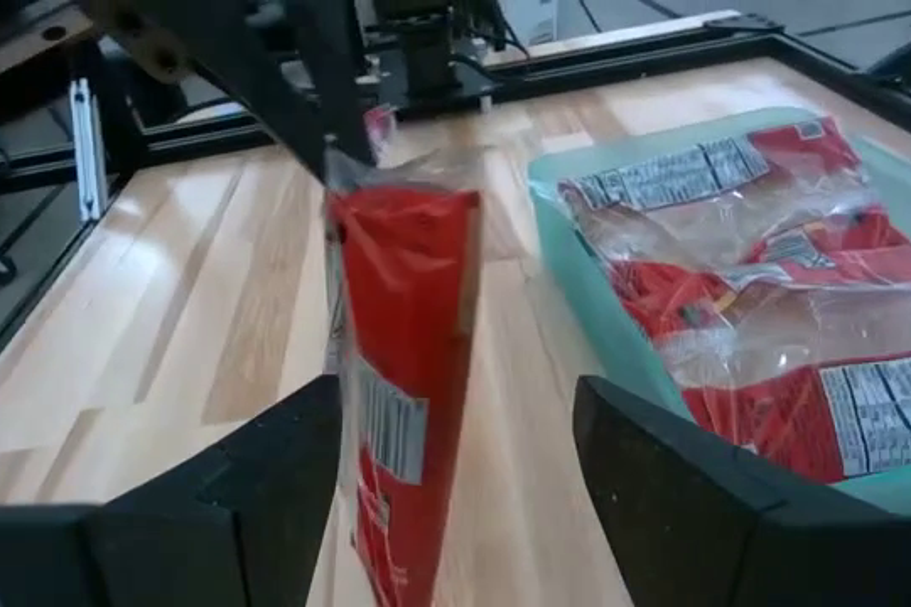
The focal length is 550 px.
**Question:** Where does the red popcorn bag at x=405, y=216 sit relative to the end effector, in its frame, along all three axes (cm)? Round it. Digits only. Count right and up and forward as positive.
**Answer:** (-1, 4, 0)

